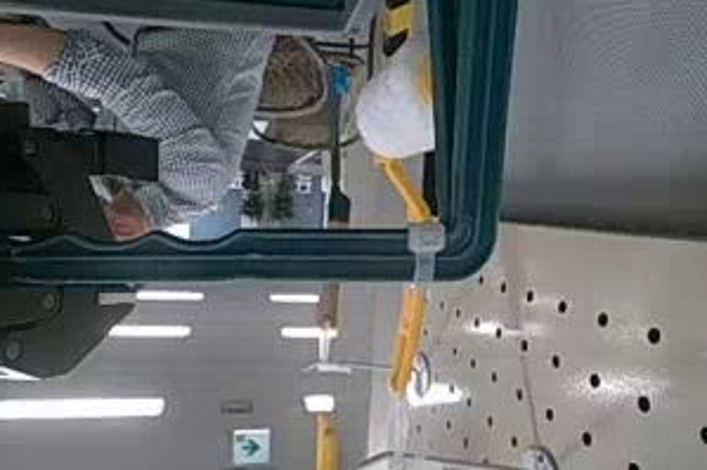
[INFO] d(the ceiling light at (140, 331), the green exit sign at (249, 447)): 42.9 in
